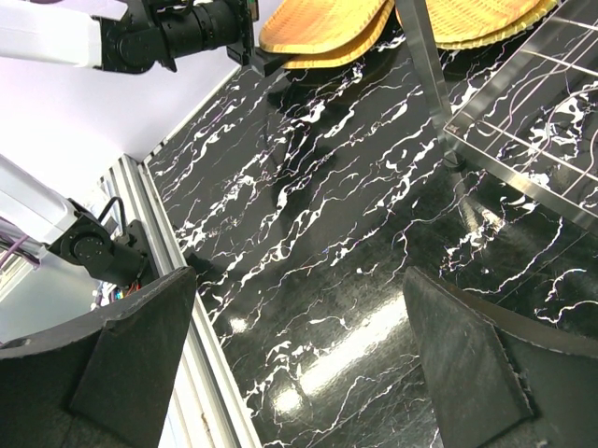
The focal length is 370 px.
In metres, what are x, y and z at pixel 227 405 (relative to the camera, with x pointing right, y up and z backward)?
(-0.087, -0.205, -0.420)

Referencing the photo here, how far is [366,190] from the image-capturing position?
17.25 inches

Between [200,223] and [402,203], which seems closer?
[402,203]

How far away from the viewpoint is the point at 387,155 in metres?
0.443

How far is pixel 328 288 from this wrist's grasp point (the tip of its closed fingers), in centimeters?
27.1

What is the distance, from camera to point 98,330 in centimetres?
8.3

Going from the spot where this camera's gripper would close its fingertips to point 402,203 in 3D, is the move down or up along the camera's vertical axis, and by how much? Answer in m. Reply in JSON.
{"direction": "up", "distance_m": 0.047}

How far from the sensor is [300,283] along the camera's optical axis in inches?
17.13

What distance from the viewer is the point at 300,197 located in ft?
1.595

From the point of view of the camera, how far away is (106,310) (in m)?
0.098

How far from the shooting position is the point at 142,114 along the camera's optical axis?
745mm

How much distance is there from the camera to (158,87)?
0.723 meters

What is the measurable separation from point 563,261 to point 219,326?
0.381 metres

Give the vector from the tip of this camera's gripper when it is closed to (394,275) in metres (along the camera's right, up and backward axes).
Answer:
(0.098, -0.030, -0.232)

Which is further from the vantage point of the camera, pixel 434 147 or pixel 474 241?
pixel 434 147

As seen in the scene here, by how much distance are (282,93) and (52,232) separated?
38.4cm

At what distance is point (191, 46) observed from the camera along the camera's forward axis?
0.476 metres

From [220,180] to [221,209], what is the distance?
56mm

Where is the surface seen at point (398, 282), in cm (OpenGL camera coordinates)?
(9.9, -5.6, -37.7)

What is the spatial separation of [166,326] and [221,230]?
0.425 meters

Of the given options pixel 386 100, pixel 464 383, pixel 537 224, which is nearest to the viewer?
pixel 464 383

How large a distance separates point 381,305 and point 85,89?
2.146 feet

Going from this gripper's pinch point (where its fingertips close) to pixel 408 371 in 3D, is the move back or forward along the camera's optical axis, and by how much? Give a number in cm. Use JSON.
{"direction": "forward", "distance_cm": 18.9}

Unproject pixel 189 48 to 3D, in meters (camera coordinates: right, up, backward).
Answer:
(-0.149, 0.236, -0.475)

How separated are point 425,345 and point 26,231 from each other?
502 millimetres

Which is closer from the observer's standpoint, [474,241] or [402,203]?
[474,241]

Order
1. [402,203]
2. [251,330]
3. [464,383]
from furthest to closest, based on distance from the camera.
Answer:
[251,330] > [402,203] > [464,383]
